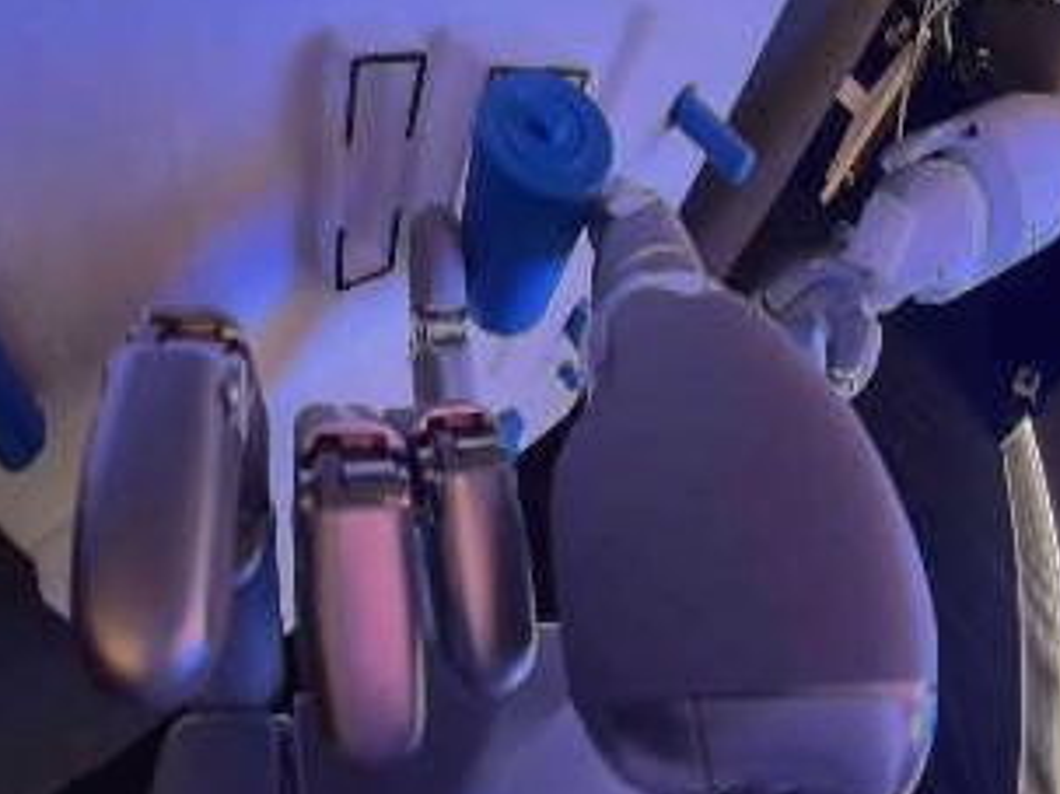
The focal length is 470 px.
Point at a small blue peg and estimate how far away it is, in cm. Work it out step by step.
Location: (715, 134)
Opposite edges: (677, 100), (749, 176)
Apparent span = sqrt((749 - 677)^2 + (176 - 100)^2) = 105 px
Physical span: about 4.4 cm
Depth = focal length * physical span / apparent span = 470 * 4.4 / 105 = 19.7 cm
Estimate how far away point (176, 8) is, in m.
0.06
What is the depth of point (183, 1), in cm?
6.2
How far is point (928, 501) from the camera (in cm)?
139.7
